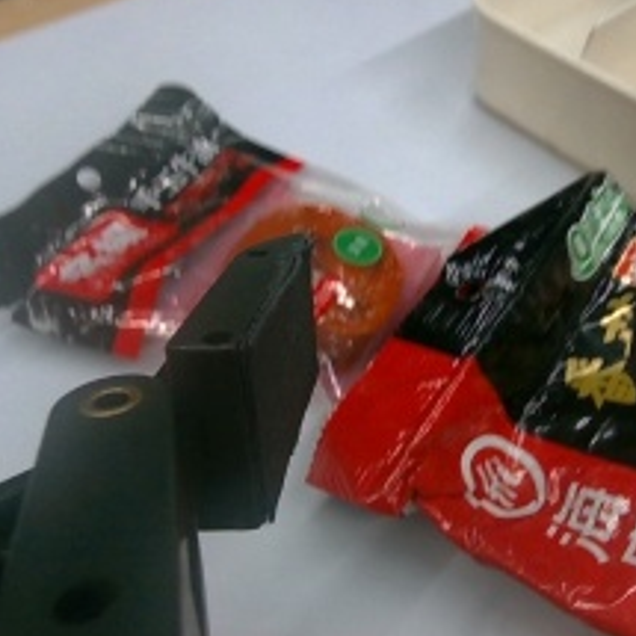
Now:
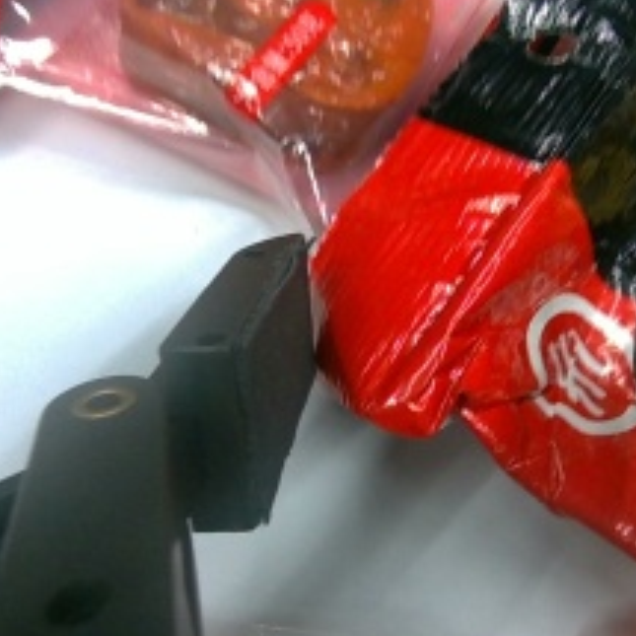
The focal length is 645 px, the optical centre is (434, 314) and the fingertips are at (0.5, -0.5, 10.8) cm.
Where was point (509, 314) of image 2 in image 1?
[448, 445]
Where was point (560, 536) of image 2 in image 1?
[498, 595]
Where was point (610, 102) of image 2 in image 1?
[504, 319]
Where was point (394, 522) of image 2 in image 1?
[376, 587]
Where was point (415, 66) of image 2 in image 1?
[392, 307]
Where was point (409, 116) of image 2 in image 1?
[388, 337]
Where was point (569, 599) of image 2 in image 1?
out of view
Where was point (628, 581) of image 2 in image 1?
[545, 623]
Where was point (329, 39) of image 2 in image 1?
[340, 296]
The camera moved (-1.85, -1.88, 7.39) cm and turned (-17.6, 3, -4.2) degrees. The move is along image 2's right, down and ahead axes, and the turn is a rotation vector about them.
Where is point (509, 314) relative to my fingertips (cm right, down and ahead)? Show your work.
Match in image 1: (448, 445)
Lens distortion: small
With the camera's turn undone = (448, 445) rotated by (17.6, -3, 4.2) degrees = (412, 244)
Parallax in x = 412 - 509 = -97 px
Pixels from centre = 412 - 434 = -22 px
Depth = (focal length * move right - pixels from centre * move ahead) / parallax = (645 * (-1.85) - (-22) * 7.39) / (-97) = (-1193.25 - (-162.58)) / (-97) = -1030.67 / (-97) = 10.6 cm
Right of the camera = (x - centre x) * depth / focal length = (509 - 434) * 10.6 / 645 = 1.2 cm
Down from the camera = (y - centre y) * depth / focal length = (314 - 314) * 10.6 / 645 = 0.0 cm
Offset = (right, down, depth) - fingertips = (1.2, 0.0, 10.6) - (0.5, -0.5, 10.8) = (0.7, 0.5, -0.2) cm
Between the fingers? yes
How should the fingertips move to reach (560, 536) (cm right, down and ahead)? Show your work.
Match in image 1: (498, 595)
Lens distortion: small
With the camera's turn undone = (498, 595) rotated by (17.6, -3, 4.2) degrees = (448, 383)
Parallax in y = 383 - 536 = -153 px
Pixels from centre = 383 - 314 = 69 px
Depth = (focal length * move down - pixels from centre * move ahead) / parallax = (645 * (-1.88) - 69 * 7.39) / (-153) = (-1212.6 - 509.91) / (-153) = -1722.51 / (-153) = 11.3 cm
Right of the camera = (x - centre x) * depth / focal length = (560 - 434) * 11.3 / 645 = 2.2 cm
Down from the camera = (y - centre y) * depth / focal length = (536 - 314) * 11.3 / 645 = 3.9 cm
Offset = (right, down, depth) - fingertips = (2.2, 3.9, 11.3) - (0.5, -0.5, 10.8) = (1.7, 4.4, 0.5) cm
Between the fingers? no
